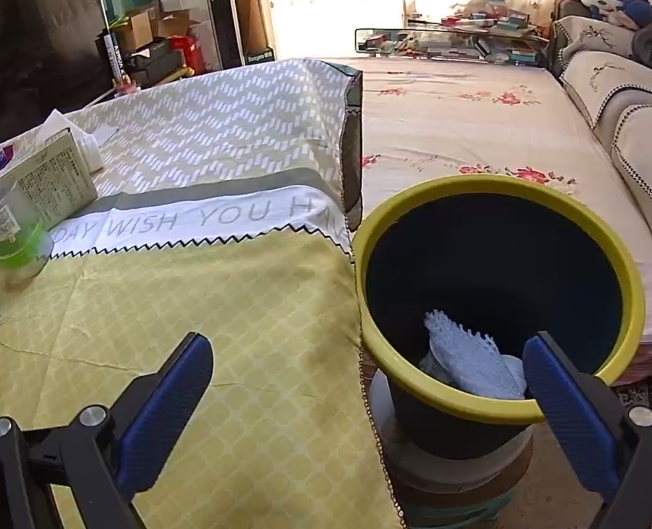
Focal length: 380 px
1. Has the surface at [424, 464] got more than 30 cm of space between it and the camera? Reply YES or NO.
YES
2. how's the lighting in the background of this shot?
very bright, blown out at the top
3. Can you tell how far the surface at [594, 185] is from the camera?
101.4 cm
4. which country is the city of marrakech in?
morocco
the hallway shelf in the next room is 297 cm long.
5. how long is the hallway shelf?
297 cm
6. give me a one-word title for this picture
housework
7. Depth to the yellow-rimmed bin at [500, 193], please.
32.1 cm
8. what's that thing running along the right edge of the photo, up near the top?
it's a sofa with light-coloured covers on it.
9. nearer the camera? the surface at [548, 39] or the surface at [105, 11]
the surface at [105, 11]
